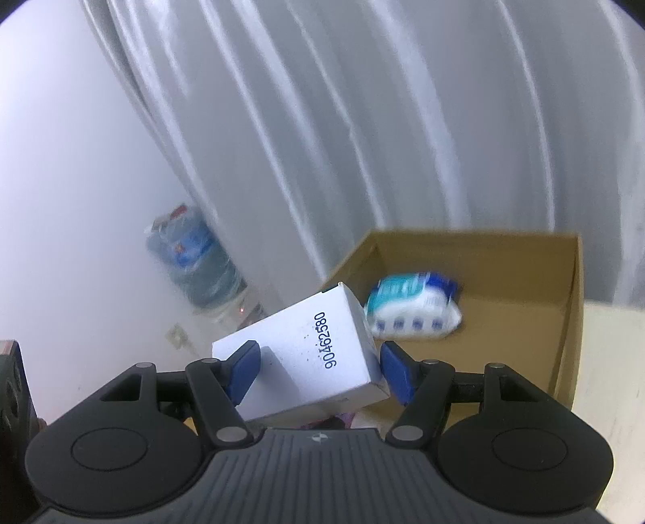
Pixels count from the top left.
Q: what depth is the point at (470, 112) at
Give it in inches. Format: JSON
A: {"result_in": 13.6}
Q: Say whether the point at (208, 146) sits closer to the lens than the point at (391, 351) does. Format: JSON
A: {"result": false}
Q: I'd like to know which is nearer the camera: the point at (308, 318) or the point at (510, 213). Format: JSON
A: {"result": "point at (308, 318)"}
